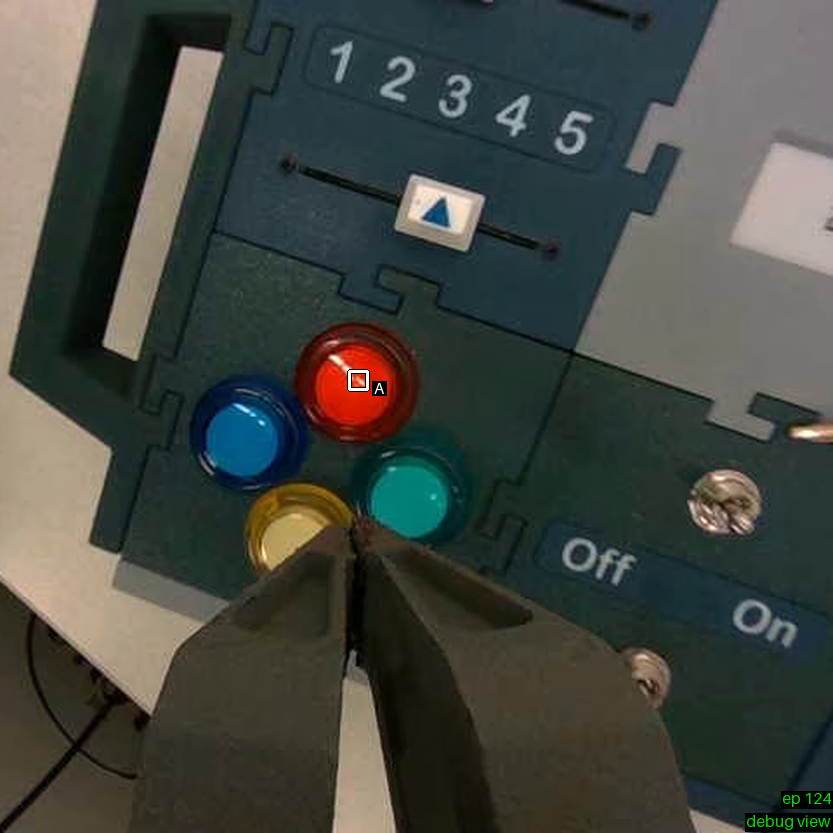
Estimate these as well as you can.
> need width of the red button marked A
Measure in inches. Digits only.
1.3
